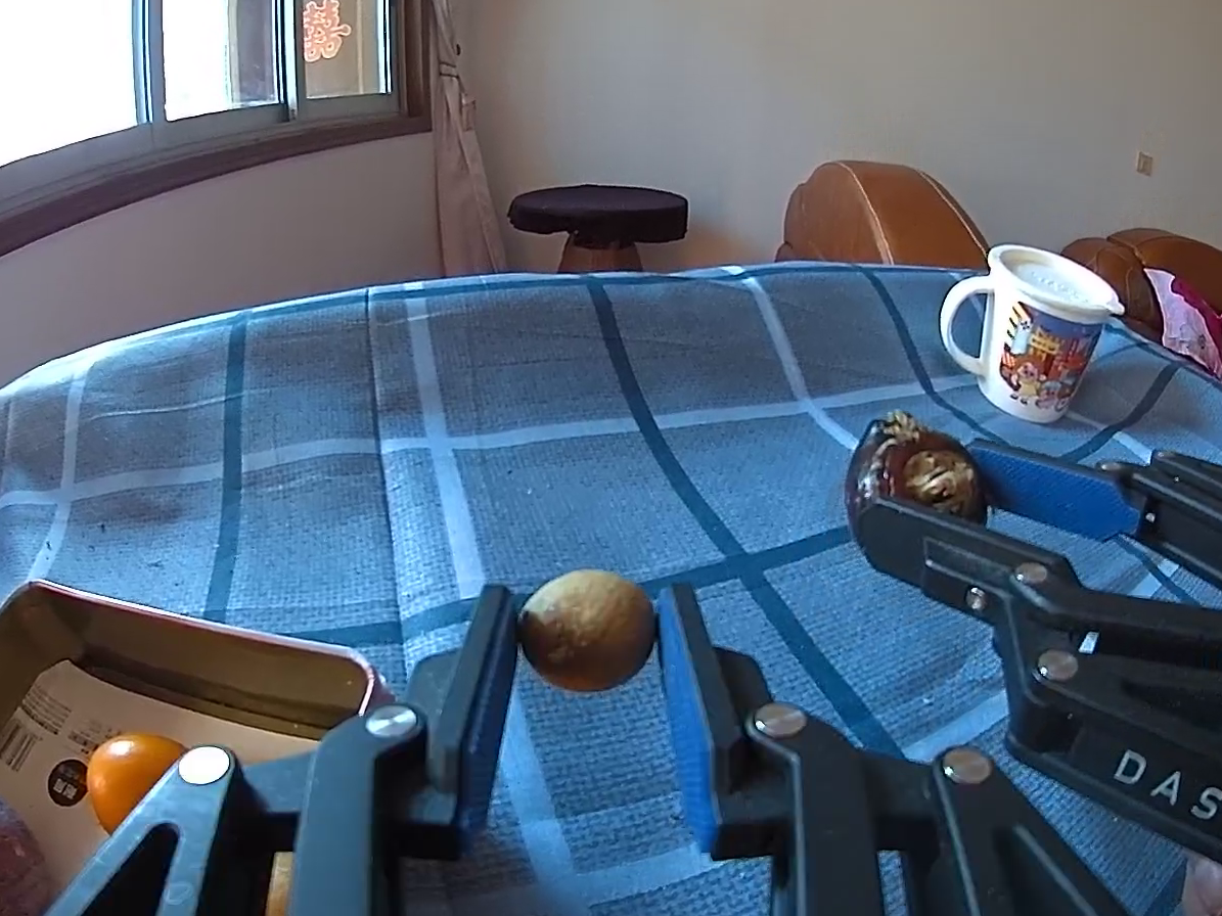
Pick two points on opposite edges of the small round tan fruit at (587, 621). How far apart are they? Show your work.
True size: about 2.5 cm
Opposite edges: (587, 569), (587, 693)
Size in the image = 693 - 569 = 124 px
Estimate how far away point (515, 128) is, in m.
2.25
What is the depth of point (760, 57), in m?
1.93
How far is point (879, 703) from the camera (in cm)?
17.6
